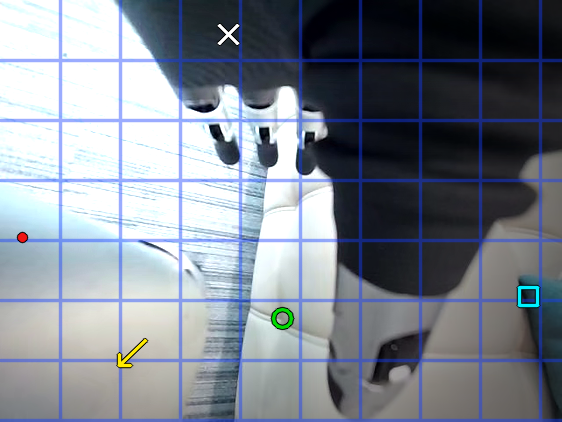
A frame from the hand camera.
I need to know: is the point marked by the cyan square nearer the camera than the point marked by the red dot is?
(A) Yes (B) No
(B) No

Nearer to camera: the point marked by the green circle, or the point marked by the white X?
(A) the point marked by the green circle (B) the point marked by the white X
(B) the point marked by the white X

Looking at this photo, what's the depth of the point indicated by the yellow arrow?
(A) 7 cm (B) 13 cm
(B) 13 cm

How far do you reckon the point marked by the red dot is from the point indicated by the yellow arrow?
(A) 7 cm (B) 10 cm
(A) 7 cm

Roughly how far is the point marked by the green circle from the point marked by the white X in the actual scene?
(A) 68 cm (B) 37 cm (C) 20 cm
(B) 37 cm

